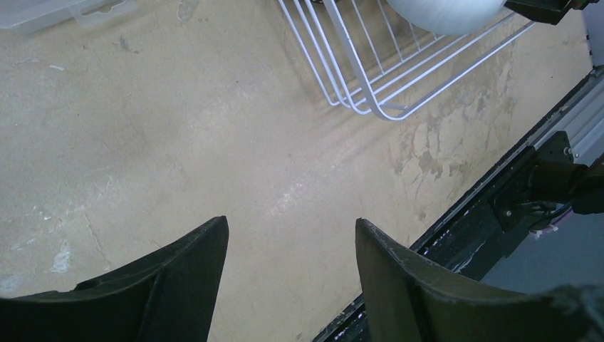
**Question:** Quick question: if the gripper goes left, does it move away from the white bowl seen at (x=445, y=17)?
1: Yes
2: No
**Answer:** 1

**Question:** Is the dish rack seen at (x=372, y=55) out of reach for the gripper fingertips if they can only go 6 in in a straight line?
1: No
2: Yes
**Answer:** 2

